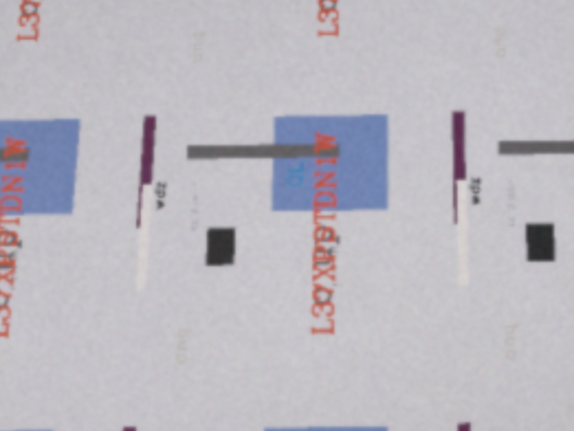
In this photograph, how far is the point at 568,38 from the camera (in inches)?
6.74

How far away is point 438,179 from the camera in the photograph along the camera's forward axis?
167 mm

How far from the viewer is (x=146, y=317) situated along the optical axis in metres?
0.17

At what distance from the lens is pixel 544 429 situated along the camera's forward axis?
6.00 inches

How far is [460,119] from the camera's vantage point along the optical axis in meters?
0.17

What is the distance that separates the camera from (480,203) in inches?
6.49

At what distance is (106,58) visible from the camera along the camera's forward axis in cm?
18.2

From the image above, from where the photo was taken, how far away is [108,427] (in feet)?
0.54

